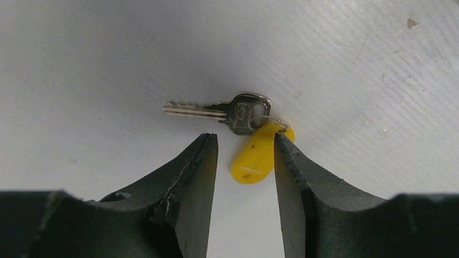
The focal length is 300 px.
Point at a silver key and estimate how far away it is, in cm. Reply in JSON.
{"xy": [242, 112], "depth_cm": 14.8}
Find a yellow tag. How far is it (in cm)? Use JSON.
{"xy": [253, 165], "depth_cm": 16.4}
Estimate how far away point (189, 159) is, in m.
0.10
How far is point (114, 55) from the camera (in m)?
0.13
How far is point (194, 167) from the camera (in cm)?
9.8
